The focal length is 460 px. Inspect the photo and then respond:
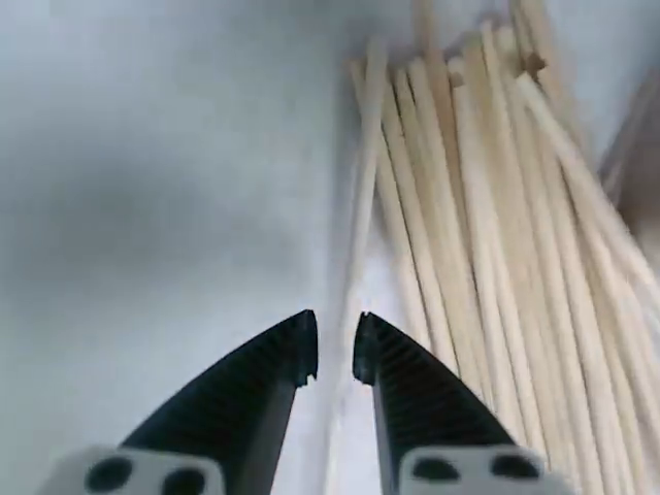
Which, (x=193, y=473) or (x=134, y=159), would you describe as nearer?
(x=193, y=473)

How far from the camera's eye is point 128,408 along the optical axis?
151 millimetres

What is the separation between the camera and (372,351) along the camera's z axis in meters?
0.115

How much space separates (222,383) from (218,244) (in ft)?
0.177

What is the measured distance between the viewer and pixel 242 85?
0.132 metres

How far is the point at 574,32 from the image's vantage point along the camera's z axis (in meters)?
0.135

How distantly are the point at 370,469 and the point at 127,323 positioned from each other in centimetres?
9.7

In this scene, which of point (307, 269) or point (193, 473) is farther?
point (307, 269)

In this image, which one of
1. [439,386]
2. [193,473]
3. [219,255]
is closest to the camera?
[193,473]

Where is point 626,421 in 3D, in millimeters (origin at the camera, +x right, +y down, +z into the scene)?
(101, 61, 164)

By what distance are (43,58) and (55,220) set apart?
44mm

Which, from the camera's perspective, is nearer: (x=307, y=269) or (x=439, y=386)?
(x=439, y=386)

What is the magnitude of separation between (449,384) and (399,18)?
0.098 meters

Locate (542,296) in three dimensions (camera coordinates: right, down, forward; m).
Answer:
(0.066, 0.016, 0.151)

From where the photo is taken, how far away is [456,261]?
0.147m

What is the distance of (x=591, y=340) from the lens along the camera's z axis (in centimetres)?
15.4

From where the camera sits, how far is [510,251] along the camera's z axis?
14.7 cm

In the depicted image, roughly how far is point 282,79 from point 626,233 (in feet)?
0.368

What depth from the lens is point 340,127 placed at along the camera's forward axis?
0.447ft

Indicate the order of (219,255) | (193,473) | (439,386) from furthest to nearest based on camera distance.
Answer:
(219,255) → (439,386) → (193,473)

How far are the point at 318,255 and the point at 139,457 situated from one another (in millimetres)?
81

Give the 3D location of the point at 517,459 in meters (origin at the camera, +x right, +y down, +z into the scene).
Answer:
(0.029, 0.035, 0.077)

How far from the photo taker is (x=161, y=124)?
132 mm
